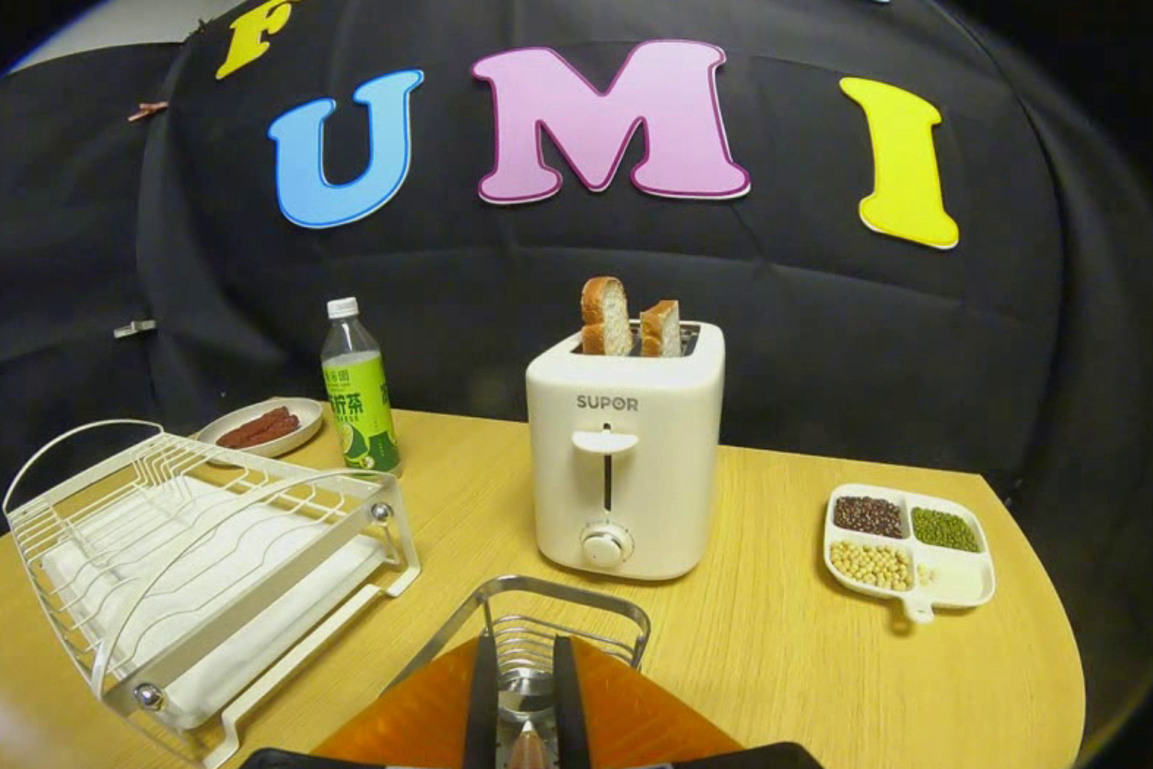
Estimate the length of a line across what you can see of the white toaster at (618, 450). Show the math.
Physical size ≈ 11.3 cm
Opposite edges: (532, 450), (715, 450)
Apparent size = 715 - 532 = 183 px
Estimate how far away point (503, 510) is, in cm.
43.0
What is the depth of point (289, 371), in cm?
85.8
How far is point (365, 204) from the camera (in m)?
0.616
